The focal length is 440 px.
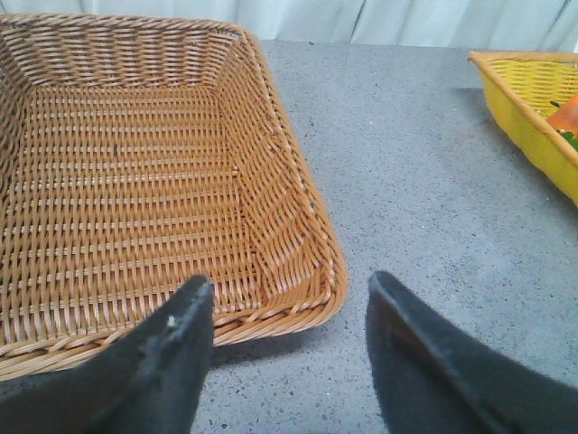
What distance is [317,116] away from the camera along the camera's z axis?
1.593 feet

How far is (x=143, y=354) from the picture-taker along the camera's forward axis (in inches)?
2.85

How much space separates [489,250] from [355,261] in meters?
0.126

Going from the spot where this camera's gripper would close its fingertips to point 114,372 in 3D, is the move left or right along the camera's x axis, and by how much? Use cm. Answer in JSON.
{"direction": "left", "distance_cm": 2.6}

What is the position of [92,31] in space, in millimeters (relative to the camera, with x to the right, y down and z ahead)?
(-178, -151, 406)

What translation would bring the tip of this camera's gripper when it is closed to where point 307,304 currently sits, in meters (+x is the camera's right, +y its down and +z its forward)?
(0.010, 0.024, 0.123)

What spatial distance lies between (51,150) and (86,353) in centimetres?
21.0

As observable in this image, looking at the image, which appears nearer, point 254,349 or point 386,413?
point 386,413

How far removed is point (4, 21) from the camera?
1.244 ft

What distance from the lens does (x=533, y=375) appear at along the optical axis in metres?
0.066

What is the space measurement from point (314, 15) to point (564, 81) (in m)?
0.319

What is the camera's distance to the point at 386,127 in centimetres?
49.5

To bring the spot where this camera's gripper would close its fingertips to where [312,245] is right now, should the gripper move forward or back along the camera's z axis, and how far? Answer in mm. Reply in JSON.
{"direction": "forward", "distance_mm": 160}

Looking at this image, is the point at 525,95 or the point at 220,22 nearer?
the point at 220,22

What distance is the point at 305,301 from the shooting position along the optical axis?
0.240 metres

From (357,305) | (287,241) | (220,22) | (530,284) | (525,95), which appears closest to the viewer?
(287,241)

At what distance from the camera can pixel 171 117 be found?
0.411 meters

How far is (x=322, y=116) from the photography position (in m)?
0.487

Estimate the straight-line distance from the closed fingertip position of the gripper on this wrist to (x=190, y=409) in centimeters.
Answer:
3.4

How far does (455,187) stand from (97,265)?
329 mm

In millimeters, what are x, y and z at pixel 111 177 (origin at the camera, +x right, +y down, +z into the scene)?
(-138, -16, 346)

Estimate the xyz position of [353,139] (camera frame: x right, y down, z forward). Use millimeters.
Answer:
(67, -62, 467)

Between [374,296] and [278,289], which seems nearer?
[374,296]

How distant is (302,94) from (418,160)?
0.152 meters

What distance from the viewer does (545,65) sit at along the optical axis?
53.8 centimetres

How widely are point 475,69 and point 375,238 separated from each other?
391 millimetres

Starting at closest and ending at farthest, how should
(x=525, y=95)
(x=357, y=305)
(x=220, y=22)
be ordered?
(x=357, y=305)
(x=220, y=22)
(x=525, y=95)
